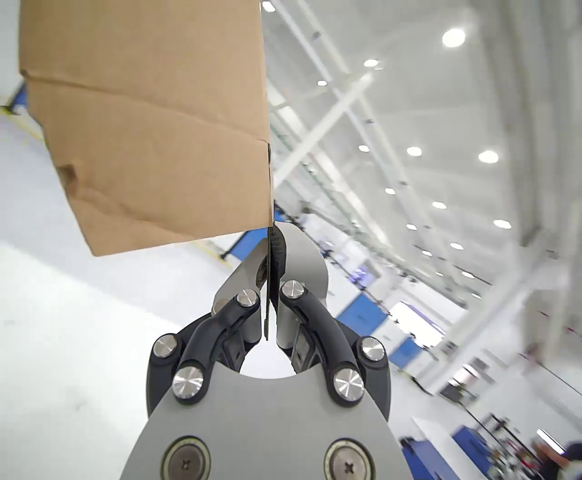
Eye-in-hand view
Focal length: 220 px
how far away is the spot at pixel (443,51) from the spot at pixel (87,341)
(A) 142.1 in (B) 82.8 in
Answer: A
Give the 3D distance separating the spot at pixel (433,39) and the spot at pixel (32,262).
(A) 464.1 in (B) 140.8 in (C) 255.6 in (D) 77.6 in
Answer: B
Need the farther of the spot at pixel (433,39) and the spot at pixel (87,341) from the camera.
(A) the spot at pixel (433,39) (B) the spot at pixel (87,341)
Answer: A
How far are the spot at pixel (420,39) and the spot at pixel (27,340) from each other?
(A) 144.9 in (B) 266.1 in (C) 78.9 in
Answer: A
